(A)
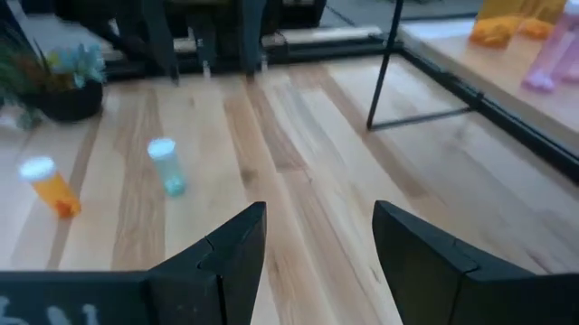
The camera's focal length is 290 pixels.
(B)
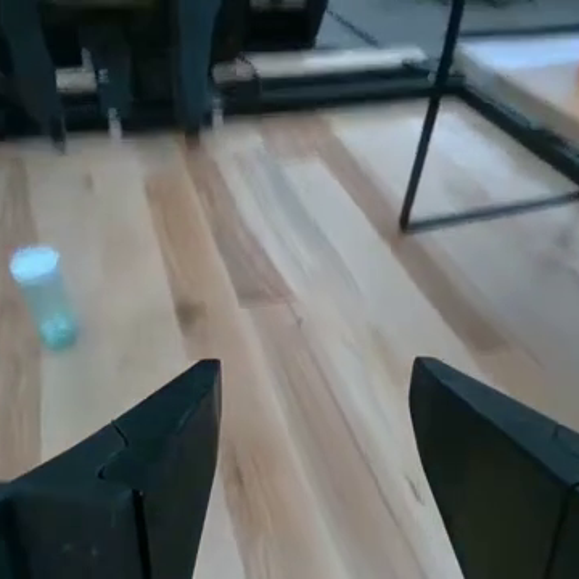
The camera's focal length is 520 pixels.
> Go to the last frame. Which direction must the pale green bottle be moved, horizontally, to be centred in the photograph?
Right.
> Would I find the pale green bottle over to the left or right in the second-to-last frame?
Left.
